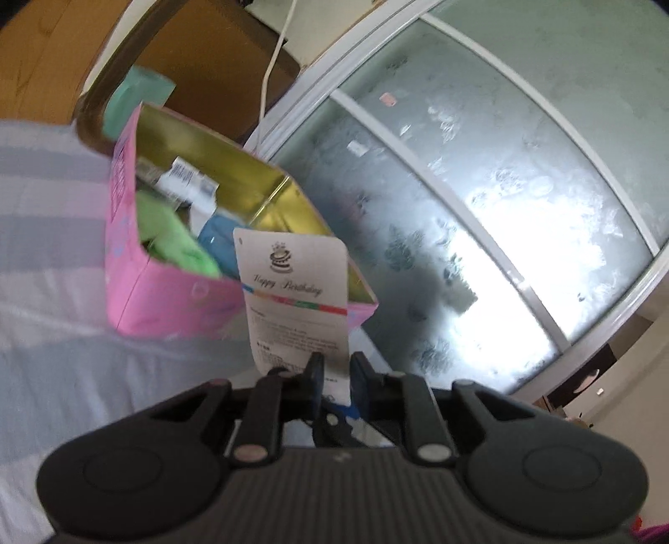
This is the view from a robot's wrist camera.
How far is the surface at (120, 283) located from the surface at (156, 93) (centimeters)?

29.8 cm

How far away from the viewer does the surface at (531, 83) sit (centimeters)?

41.1 cm

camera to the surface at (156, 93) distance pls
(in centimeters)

29.1 cm

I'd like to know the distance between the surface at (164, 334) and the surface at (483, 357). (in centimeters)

50.2 cm

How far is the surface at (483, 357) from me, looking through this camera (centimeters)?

51.3 cm

